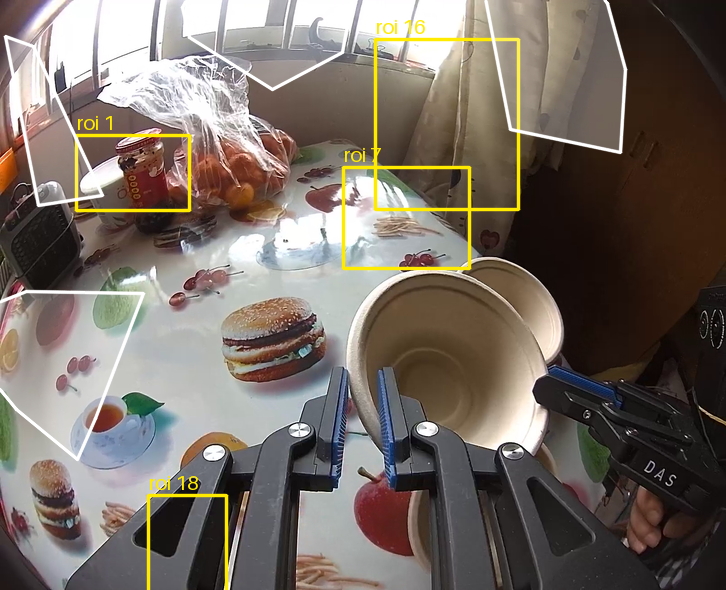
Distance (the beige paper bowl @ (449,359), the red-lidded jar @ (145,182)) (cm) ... 38.3
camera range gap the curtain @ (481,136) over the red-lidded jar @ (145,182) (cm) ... 17.1
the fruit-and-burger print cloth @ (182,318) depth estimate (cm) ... 23.1
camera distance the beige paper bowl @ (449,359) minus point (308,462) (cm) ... 11.4
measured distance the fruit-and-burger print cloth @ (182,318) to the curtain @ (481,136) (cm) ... 54.4
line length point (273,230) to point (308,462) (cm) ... 31.0
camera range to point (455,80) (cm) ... 44.3
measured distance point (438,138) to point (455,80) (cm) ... 16.2
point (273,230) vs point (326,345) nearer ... point (326,345)
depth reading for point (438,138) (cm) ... 57.5
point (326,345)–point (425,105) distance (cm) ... 62.6
